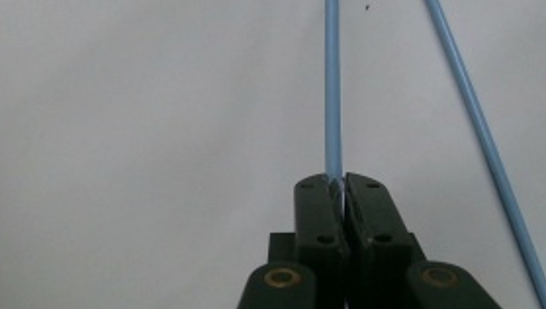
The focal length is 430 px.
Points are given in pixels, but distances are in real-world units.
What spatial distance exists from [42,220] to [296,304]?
146 millimetres

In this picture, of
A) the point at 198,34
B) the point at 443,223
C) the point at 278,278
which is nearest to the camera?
the point at 278,278

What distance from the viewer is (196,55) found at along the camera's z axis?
0.577 ft

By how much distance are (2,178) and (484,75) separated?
0.197m

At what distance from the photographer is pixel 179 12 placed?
0.180 metres

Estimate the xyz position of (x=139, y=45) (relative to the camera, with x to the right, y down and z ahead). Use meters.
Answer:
(-0.054, -0.044, 0.179)

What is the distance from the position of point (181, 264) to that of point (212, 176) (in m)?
0.036

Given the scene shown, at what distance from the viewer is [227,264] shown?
162 mm

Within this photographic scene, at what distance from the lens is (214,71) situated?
0.572 ft

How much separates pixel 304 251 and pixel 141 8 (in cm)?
14.5

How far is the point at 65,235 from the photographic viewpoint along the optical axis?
170 millimetres

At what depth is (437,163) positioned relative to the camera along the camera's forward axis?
160 millimetres

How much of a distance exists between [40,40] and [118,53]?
0.114ft

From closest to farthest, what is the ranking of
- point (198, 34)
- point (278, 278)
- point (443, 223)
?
point (278, 278)
point (443, 223)
point (198, 34)

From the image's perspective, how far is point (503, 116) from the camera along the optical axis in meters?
0.160

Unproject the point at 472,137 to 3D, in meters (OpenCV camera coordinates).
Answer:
(0.077, -0.006, 0.160)

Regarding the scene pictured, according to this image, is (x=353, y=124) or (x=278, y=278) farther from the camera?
(x=353, y=124)

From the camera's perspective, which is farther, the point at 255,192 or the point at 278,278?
the point at 255,192

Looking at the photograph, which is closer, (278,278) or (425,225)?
(278,278)

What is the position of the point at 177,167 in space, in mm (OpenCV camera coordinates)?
(-38, 5, 170)

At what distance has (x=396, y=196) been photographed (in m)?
0.160

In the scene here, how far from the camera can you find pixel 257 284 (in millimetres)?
68

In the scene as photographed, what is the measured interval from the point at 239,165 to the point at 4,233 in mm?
99
